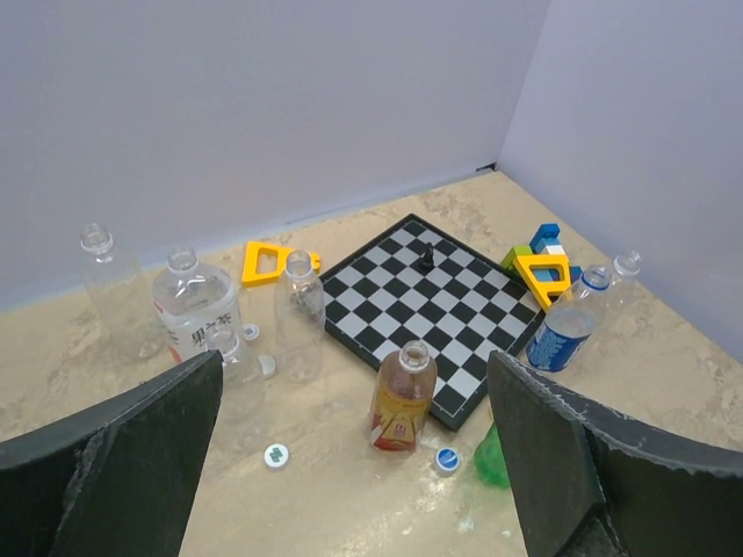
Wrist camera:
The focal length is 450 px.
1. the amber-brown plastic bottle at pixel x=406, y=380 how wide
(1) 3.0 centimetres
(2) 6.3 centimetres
(2)
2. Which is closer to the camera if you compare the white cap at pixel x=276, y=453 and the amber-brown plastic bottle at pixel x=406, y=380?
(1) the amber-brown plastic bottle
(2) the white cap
(1)
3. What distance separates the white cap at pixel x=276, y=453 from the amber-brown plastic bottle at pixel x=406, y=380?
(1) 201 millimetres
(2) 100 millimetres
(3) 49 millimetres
(1)
